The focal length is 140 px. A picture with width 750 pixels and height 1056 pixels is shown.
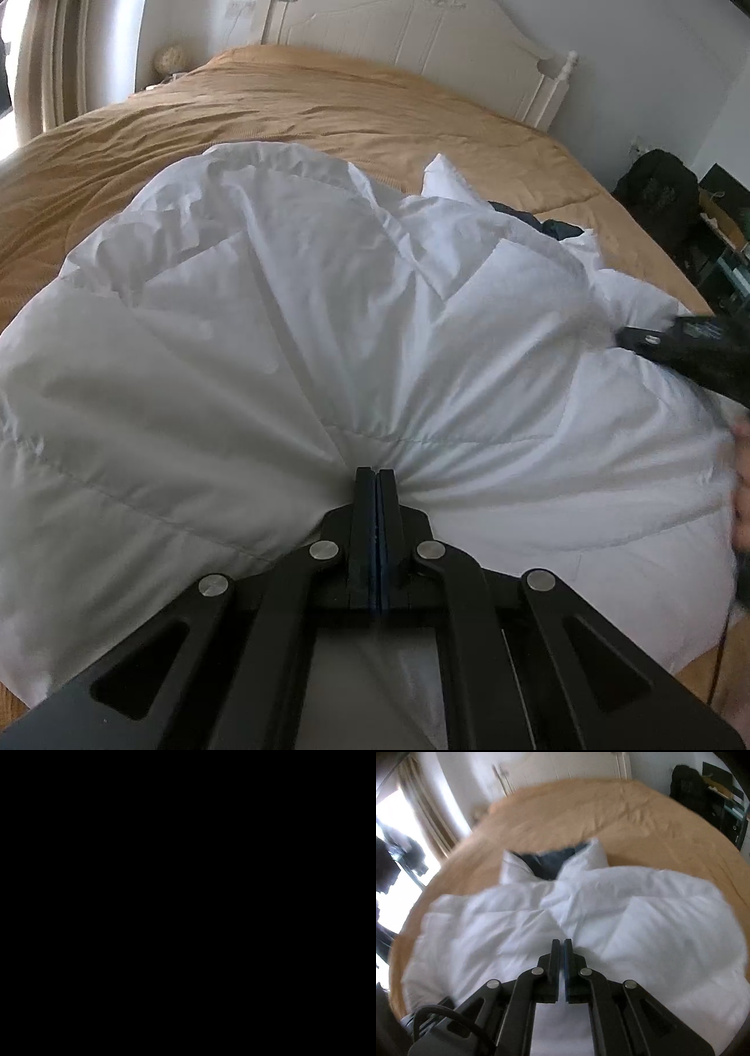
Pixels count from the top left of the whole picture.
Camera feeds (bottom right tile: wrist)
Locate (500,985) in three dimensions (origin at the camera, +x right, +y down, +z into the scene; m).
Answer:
(-0.032, 0.041, 0.061)

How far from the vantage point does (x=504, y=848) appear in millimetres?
415

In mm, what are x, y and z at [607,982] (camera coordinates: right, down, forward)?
(24, 41, 66)

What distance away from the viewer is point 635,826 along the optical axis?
1.011ft

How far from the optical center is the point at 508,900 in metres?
0.171

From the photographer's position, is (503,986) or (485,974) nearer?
(503,986)

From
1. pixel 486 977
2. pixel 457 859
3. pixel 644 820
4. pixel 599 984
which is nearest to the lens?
pixel 599 984

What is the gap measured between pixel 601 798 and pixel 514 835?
50.8 centimetres

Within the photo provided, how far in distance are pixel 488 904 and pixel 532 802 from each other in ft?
3.137

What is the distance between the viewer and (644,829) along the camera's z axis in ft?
0.965

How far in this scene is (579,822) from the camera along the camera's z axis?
0.394 m

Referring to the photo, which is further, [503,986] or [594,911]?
[594,911]

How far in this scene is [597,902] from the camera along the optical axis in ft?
0.461

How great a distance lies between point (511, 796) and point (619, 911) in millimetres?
1647

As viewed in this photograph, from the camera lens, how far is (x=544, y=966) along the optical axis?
0.085 metres

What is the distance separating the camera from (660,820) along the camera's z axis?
315 millimetres

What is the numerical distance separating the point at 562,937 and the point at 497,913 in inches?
3.44
